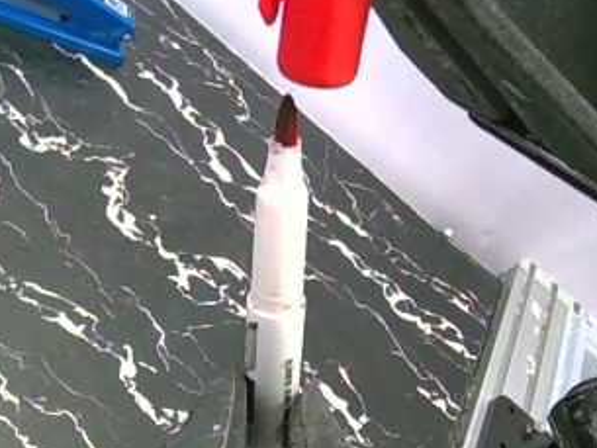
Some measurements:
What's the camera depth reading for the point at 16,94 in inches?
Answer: 19.4
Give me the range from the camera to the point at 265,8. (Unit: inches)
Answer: 4.0
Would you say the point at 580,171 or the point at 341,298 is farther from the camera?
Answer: point at 341,298
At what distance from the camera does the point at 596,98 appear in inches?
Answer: 5.0
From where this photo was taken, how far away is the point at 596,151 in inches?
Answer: 4.8
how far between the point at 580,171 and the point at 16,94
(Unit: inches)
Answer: 17.0
